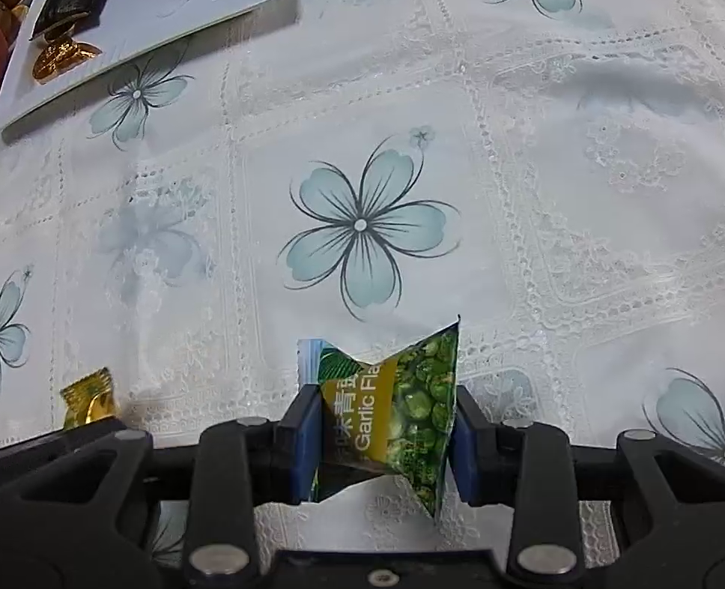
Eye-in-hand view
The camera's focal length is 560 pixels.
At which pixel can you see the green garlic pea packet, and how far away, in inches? column 419, row 379, 5 in
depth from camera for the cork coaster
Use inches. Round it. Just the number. no cork coaster in this image
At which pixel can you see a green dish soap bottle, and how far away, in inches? not in the image
